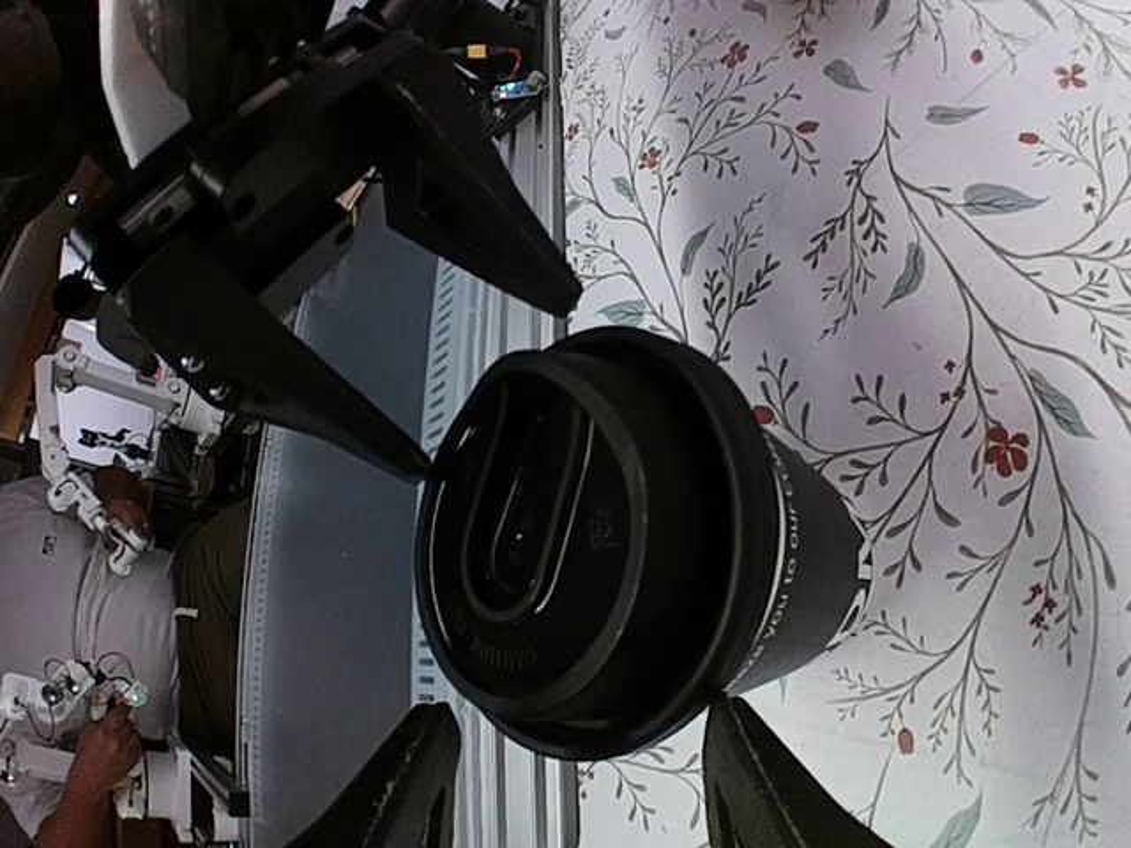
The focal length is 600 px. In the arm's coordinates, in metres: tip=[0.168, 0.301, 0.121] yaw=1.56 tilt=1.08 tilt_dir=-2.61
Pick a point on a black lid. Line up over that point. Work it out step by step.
Black lid: pixel (591, 587)
Going straight down, the gripper lands at: (589, 726)
Offset right in the picture ≈ 0.003 m
Offset up in the picture ≈ 0.024 m
Picture right, in the arm's axes = (cos(yaw), sin(yaw)) = (cos(1.56), sin(1.56)) = (0.011, 1.000)
Picture up, in the arm's axes = (-sin(yaw), cos(yaw)) = (-1.000, 0.011)
Move = offset right * picture right + offset up * picture up = 0.003 * (0.011, 1.000) + 0.024 * (-1.000, 0.011) = (-0.024, 0.003) m
New position = tip + move = (0.168, 0.301) + (-0.024, 0.003) = (0.144, 0.304) m
Length of the move = sqrt((-0.024)^2 + 0.003^2) = 0.024 m
Already lined up (within 0.02 m)? 0.024 >= 0.02, so no
